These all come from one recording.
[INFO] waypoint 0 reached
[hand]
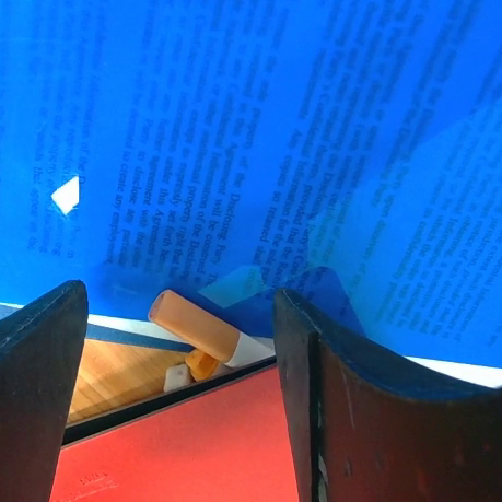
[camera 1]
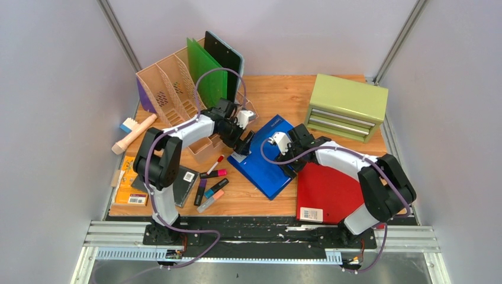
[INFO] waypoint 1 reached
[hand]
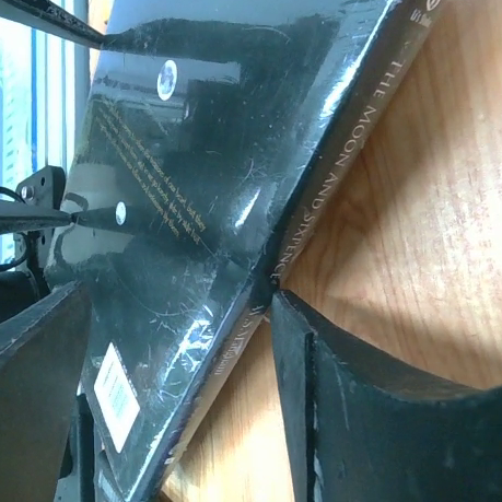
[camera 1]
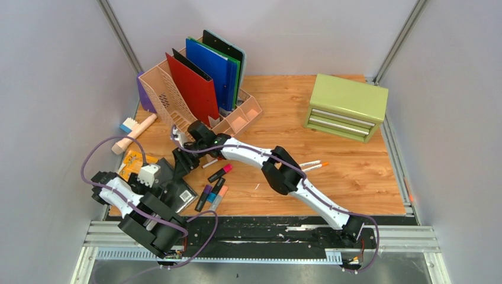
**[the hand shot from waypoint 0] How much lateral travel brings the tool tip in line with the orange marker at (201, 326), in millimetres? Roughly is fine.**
Right 8 mm.

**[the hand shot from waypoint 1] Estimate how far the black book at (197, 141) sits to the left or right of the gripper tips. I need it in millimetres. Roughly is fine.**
Right 6 mm.

